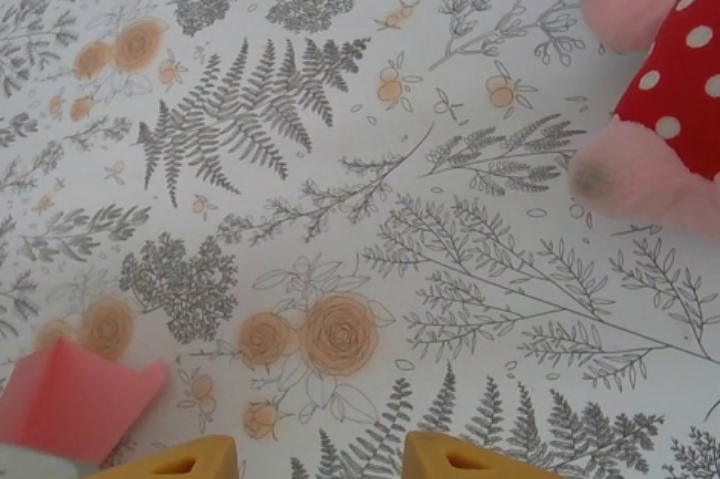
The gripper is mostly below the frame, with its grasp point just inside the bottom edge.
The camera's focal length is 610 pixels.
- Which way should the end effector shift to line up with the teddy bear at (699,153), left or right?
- Right
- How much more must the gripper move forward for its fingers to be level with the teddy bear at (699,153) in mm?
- 123mm
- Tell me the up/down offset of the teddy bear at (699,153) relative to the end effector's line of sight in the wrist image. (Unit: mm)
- Up: 11mm
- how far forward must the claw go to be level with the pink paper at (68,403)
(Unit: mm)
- 189mm
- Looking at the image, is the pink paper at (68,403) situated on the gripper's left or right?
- Left
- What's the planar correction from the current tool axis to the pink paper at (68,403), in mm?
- Left: 138mm; down: 152mm
